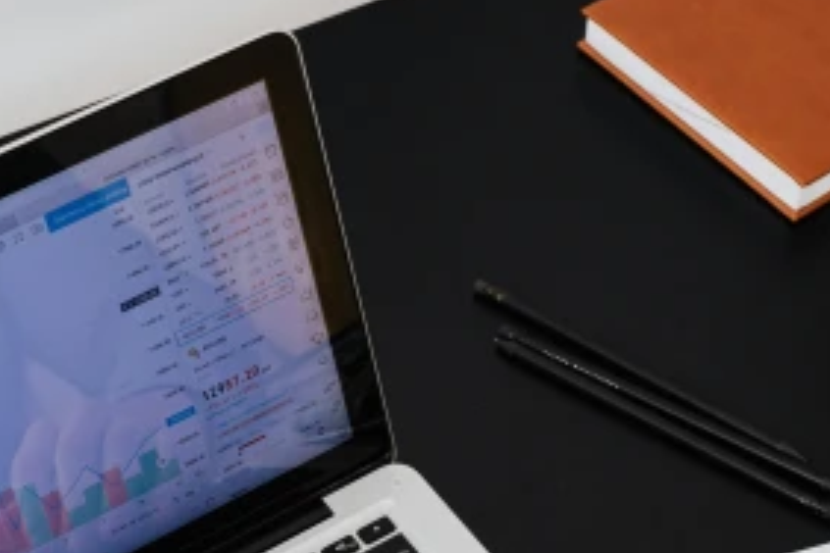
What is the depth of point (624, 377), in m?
1.16
